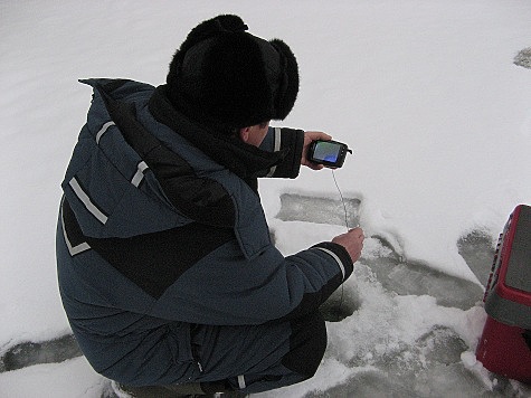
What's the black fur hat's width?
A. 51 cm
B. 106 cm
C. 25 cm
C

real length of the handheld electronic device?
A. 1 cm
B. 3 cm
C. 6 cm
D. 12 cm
D

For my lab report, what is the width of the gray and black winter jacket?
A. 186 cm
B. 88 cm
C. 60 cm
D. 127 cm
C

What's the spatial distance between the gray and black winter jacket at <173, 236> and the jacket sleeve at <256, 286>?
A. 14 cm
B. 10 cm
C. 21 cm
C

